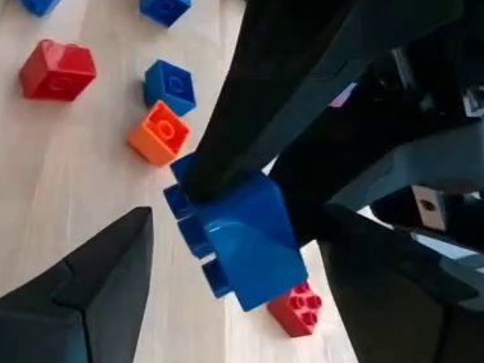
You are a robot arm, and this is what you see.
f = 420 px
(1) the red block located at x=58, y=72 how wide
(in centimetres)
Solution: 4.1
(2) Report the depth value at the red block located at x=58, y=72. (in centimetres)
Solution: 22.7
